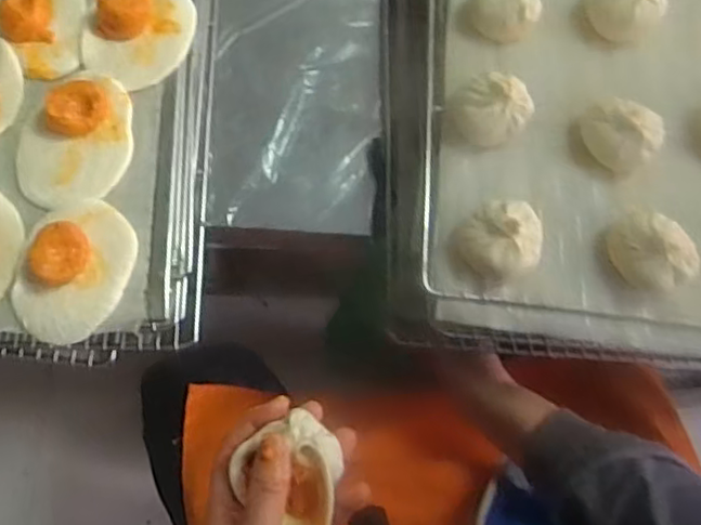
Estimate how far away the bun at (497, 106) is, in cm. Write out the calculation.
Edge pixels: (450, 109), (535, 109)
True size ≈ 6.3 cm
Size in the image = 535 − 450 = 85 px
Focal length ≈ 700 px
Distance from the camera = focal length × true size ÷ size in the image = 700 × 6.3 ÷ 85 = 51.9 cm
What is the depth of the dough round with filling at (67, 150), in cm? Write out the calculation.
Edge pixels: (76, 75), (76, 203)
True size ≈ 9.6 cm
Size in the image = 203 − 75 = 128 px
Distance from the camera = focal length × true size ÷ size in the image = 700 × 9.6 ÷ 128 = 52.5 cm
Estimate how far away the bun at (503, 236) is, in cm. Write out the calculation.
Edge pixels: (450, 242), (543, 242)
True size ≈ 6.5 cm
Size in the image = 543 − 450 = 93 px
Distance from the camera = focal length × true size ÷ size in the image = 700 × 6.5 ÷ 93 = 48.9 cm
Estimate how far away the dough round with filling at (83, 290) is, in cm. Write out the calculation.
Edge pixels: (75, 205), (75, 344)
True size ≈ 9.8 cm
Size in the image = 344 − 205 = 139 px
Distance from the camera = focal length × true size ÷ size in the image = 700 × 9.8 ÷ 139 = 49.4 cm
